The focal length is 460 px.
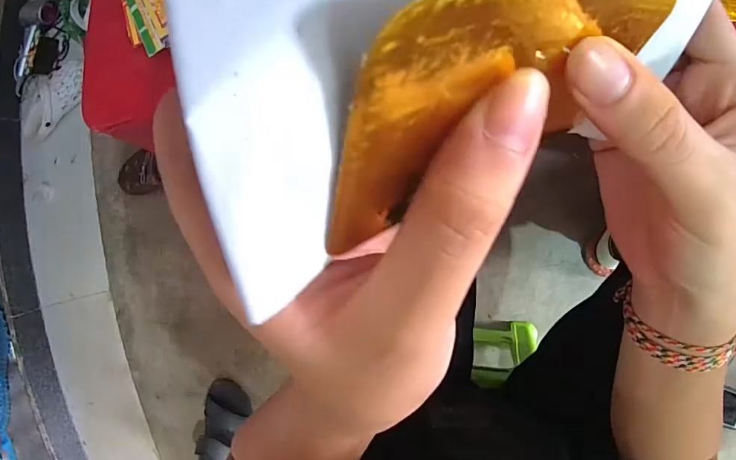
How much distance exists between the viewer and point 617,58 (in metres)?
0.086

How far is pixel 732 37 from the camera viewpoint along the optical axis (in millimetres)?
96

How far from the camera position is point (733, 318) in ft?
0.450

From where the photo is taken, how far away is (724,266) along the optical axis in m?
0.108

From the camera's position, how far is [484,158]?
0.269 feet

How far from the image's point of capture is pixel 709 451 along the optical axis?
0.218 metres
